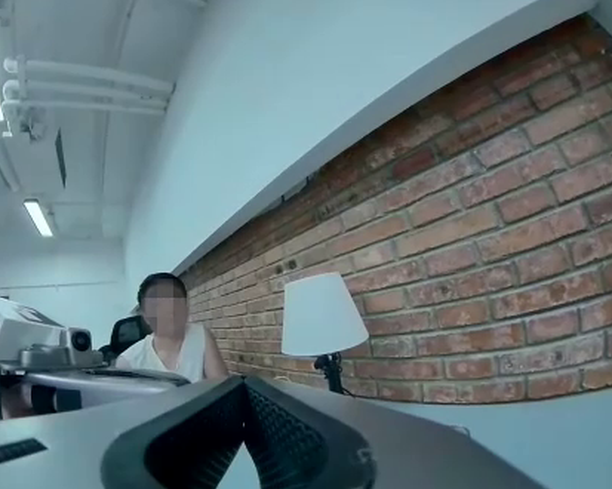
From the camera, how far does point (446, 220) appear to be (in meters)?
0.487

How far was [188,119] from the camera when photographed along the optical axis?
113.2cm

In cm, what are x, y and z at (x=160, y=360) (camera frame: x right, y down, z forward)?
(-53.6, 44.3, 66.4)

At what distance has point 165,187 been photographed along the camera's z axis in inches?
56.12

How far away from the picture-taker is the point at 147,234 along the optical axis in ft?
6.066

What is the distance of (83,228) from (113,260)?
0.879 m

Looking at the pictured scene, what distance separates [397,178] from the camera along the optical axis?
0.559m

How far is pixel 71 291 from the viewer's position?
2707 millimetres

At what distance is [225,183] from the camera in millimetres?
826

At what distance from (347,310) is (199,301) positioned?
3.725 feet

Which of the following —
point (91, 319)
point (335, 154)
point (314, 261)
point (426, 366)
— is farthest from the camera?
point (91, 319)

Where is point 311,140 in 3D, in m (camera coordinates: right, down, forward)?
(0.022, -0.261, 0.557)

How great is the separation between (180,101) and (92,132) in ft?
4.622

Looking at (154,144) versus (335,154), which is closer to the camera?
(335,154)

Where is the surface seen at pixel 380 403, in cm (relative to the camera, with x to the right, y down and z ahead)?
(21.9, 41.2, 52.6)

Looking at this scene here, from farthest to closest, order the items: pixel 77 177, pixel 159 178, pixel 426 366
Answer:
pixel 77 177 → pixel 159 178 → pixel 426 366

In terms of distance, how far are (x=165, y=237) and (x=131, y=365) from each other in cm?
103.2

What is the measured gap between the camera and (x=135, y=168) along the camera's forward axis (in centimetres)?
233.9

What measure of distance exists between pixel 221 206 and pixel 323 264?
465 millimetres

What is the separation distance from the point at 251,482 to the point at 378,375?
1.341 ft

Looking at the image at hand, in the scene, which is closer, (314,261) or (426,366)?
(426,366)

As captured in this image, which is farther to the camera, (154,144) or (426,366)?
(154,144)

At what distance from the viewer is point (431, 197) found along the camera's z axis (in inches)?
20.02
